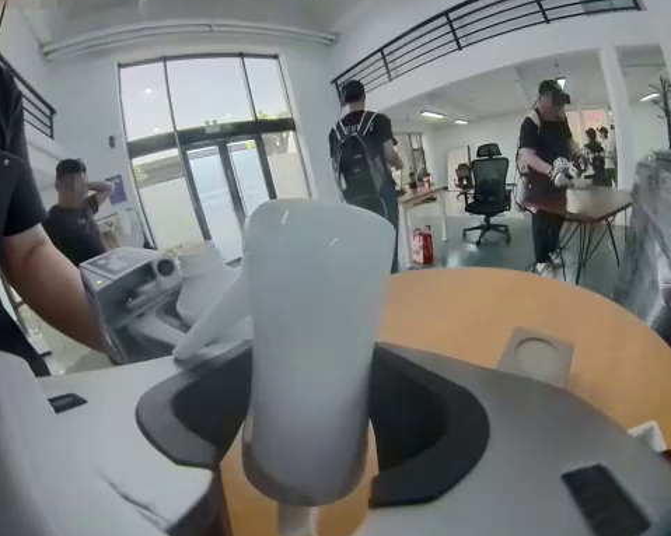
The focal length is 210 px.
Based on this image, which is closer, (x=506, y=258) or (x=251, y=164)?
(x=506, y=258)

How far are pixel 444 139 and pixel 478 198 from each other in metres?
5.818

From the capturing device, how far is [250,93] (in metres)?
3.406

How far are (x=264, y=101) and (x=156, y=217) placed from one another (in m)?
3.404

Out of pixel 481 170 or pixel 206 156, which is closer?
pixel 481 170

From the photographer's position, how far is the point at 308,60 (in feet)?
12.198

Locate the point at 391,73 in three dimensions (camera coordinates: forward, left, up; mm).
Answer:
(3237, -1277, 3922)

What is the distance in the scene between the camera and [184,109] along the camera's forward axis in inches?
106.89

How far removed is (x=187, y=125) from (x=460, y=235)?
203.17 inches

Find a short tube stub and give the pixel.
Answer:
[293, 522]

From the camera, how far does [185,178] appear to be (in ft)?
10.349

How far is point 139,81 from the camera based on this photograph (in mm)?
1973

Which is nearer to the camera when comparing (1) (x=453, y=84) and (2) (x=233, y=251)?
(1) (x=453, y=84)

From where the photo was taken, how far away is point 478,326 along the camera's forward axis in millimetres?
470

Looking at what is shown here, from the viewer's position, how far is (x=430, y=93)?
3047 mm

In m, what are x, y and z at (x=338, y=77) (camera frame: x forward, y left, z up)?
(4.049, -0.187, 4.726)

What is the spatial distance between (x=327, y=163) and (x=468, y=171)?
444.3 centimetres

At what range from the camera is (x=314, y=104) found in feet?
13.681
